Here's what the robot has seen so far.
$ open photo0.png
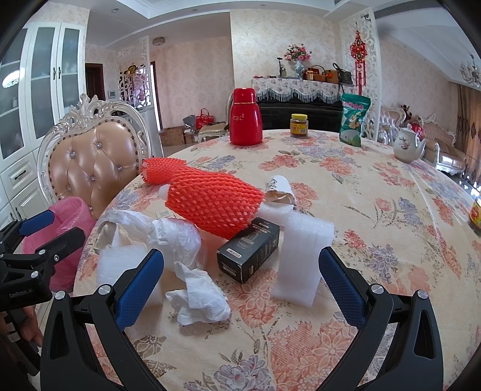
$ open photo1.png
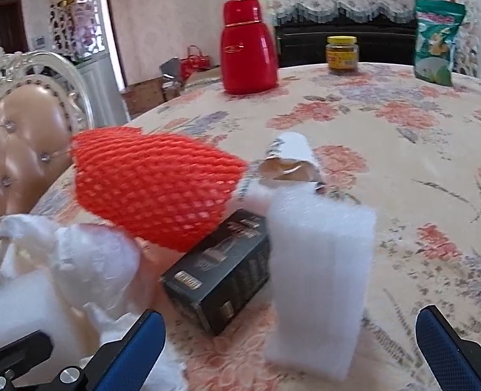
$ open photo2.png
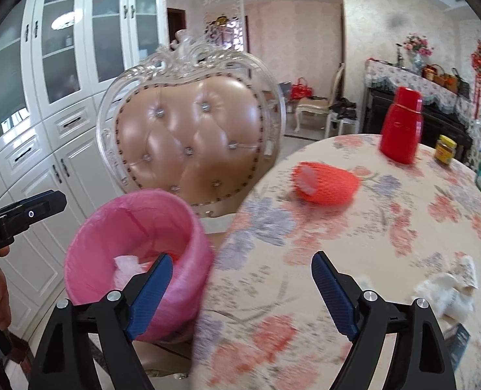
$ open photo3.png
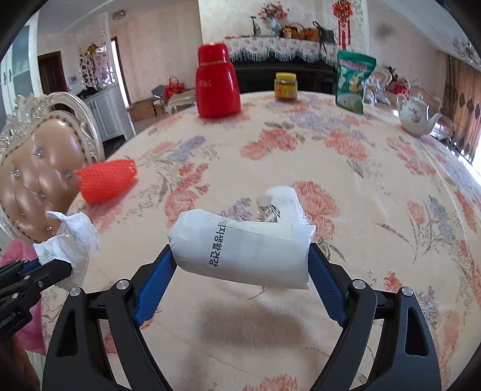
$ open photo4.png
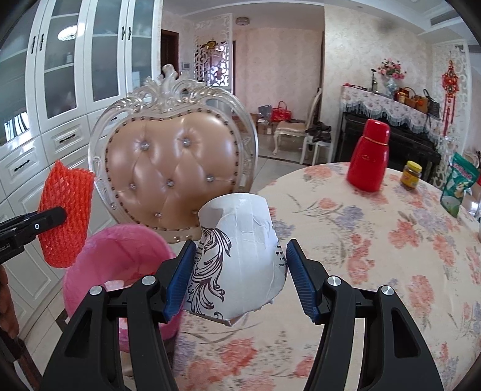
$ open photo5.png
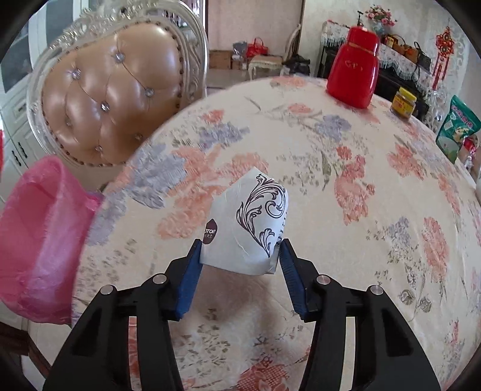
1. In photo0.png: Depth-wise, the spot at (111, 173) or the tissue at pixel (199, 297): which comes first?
The tissue at pixel (199, 297)
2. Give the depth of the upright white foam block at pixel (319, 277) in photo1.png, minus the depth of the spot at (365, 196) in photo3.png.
-111 mm
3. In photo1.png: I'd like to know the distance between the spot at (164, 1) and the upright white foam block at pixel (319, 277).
Around 4348 mm
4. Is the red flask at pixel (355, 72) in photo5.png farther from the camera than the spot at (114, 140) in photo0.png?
No
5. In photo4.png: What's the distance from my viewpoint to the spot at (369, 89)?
Around 1794 mm
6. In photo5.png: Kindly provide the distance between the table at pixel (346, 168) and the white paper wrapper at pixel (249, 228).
Around 203 mm
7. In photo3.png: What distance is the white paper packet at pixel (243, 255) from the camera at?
Around 103 mm
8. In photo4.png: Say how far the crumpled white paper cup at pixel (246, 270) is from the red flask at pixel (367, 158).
Around 601 mm
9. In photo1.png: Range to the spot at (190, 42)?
Around 3676 mm
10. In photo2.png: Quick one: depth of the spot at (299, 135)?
Around 2644 mm
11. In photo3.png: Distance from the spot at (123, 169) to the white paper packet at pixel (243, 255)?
Around 289 mm
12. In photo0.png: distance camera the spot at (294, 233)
Around 175 mm
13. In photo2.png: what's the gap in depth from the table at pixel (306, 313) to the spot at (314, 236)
Around 94 mm
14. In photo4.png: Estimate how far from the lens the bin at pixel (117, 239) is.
Around 334 mm
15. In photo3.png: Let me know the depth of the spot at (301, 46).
Around 1662 mm
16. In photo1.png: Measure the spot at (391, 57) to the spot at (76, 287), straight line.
Around 2605 mm
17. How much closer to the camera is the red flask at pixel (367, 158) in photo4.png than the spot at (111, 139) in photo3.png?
2062 mm
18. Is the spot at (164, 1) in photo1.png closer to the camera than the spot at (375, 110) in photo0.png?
No
